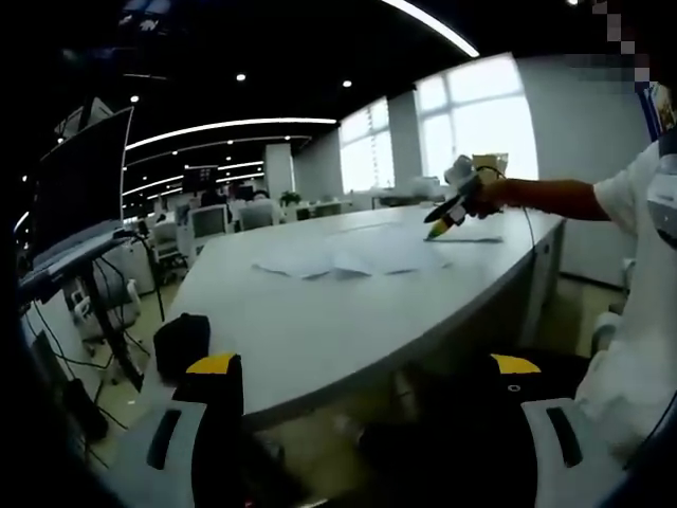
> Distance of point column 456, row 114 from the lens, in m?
Estimated at 2.378 m.
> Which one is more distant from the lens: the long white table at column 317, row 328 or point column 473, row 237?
It's point column 473, row 237.
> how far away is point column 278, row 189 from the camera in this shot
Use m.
Around 5.666 m.
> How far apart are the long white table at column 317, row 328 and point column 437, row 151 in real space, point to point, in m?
3.254 m
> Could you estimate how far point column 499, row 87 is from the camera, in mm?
Looks like 1713 mm.
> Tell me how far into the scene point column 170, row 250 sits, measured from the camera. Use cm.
I'd estimate 251.1 cm.
